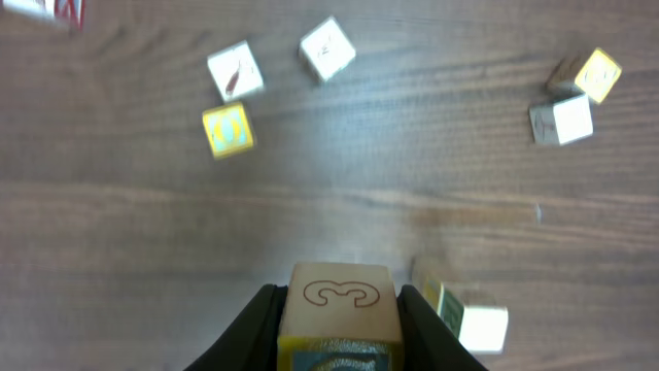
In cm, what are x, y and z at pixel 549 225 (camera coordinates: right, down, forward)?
(20.2, 3.6, 30.6)

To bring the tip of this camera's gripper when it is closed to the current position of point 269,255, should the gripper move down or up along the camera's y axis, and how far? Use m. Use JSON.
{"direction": "down", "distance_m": 0.025}

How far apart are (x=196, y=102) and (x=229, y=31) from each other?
0.196 feet

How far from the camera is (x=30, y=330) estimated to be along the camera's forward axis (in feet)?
0.90

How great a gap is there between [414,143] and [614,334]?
0.942 ft

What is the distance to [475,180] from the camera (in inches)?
11.51

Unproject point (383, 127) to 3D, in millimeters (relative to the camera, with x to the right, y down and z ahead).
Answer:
(44, -49, 277)

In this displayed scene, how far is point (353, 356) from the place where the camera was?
7.3 centimetres

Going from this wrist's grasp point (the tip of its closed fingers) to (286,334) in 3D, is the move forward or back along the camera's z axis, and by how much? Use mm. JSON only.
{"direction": "back", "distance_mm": 21}

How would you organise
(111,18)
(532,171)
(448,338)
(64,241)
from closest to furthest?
(448,338) < (111,18) < (64,241) < (532,171)

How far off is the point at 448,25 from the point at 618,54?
0.15 m

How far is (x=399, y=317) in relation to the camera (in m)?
0.08

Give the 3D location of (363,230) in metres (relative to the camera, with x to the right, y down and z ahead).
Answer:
(0.029, 0.038, 0.290)

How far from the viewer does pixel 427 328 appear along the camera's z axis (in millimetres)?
69

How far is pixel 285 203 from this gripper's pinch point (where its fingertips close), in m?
0.19

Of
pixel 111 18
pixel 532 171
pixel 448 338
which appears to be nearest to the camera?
pixel 448 338

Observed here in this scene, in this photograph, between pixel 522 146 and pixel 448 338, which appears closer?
pixel 448 338

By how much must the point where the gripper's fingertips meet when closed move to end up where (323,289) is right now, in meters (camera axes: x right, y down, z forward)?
(-0.001, -0.007, -0.007)

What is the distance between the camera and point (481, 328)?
0.21 metres

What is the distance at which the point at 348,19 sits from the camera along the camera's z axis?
261 millimetres

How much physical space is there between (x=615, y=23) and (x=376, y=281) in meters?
0.34

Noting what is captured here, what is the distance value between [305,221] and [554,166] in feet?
0.75

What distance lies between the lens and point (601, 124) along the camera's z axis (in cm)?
29.5

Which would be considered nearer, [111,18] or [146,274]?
[111,18]

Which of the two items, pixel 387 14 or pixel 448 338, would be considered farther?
pixel 387 14

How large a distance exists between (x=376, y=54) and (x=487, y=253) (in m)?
0.20

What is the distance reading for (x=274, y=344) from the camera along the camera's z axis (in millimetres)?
81
